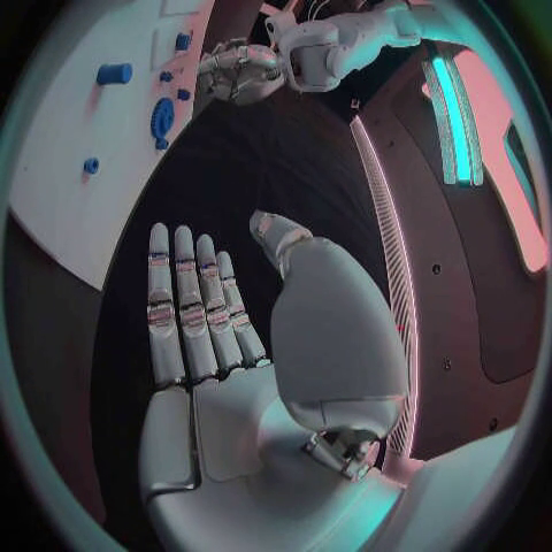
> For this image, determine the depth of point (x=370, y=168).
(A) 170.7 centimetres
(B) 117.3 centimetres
A
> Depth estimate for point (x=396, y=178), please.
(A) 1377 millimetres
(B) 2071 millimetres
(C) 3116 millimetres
A
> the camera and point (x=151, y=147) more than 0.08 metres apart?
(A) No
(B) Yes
B
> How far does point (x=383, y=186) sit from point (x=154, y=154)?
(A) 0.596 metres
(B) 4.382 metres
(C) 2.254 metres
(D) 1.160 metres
C
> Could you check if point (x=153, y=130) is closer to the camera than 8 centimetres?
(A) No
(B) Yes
A
